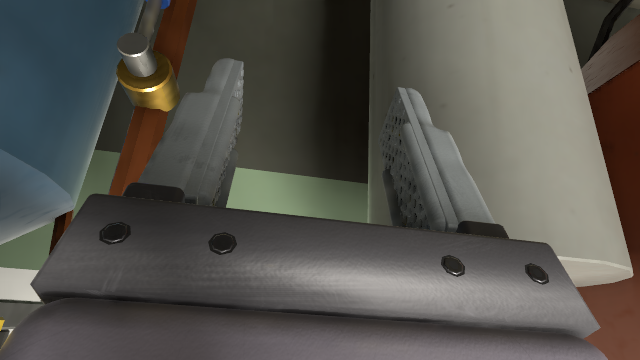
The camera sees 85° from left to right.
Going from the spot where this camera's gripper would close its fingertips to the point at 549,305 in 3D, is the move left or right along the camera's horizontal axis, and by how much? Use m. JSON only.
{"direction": "right", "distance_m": 0.044}

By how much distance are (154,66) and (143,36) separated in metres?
0.02

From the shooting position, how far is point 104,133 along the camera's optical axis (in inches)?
34.38

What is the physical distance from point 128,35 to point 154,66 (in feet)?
0.08

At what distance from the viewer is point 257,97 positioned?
0.98 metres

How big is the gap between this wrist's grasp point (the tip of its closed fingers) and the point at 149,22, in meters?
0.19

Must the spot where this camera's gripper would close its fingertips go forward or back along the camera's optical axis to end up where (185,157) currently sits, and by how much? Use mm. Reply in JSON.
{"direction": "back", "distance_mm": 61}

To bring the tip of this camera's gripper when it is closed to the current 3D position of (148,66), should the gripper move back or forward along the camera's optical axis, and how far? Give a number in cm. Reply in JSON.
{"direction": "forward", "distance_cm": 10.4}

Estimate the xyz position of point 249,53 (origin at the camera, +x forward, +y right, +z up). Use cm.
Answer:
(103.3, -20.8, 37.2)

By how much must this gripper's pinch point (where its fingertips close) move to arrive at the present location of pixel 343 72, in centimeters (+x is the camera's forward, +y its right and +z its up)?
(91.8, 7.3, 29.5)

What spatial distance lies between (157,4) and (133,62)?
0.189 ft

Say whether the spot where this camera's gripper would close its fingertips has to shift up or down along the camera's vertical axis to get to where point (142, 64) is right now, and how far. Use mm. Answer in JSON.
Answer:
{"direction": "up", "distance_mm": 50}

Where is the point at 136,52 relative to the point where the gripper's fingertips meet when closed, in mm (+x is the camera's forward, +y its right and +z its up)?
(91, -124, 55)

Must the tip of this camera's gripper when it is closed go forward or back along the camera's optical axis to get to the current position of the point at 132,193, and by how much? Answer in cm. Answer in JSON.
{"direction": "back", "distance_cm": 7.4}

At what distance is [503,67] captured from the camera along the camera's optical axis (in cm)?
42.3

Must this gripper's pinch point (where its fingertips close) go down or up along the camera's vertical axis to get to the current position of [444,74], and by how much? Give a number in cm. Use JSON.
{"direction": "up", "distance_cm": 10.2}

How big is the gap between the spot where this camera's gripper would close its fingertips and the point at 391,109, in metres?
0.03

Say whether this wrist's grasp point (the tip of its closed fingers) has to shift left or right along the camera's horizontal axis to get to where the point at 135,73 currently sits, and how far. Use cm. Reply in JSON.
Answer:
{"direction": "left", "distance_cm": 13.4}

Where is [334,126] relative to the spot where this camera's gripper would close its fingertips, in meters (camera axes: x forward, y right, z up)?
(0.845, 0.043, 0.119)

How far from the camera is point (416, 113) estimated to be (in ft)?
0.43
